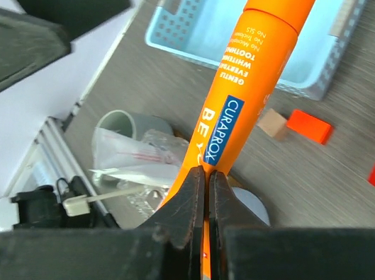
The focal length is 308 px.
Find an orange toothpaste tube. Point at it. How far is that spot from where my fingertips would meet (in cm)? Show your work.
Where the fingertips would meet: at (207, 175), depth ≈ 14.9 cm
Orange toothpaste tube: at (252, 76), depth ≈ 13.2 cm
Ahead = object depth - fingertip depth = 13.2 - 14.9 = -1.7 cm
Right of the fingertips ≈ 2.0 cm
Down from the fingertips ≈ -4.5 cm
Distance = √(ahead² + right² + down²) = √((-1.7)² + 2.0² + (-4.5)²) = 5.2 cm
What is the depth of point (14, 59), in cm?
13.2
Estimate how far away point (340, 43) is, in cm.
36.7
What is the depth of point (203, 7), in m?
0.544
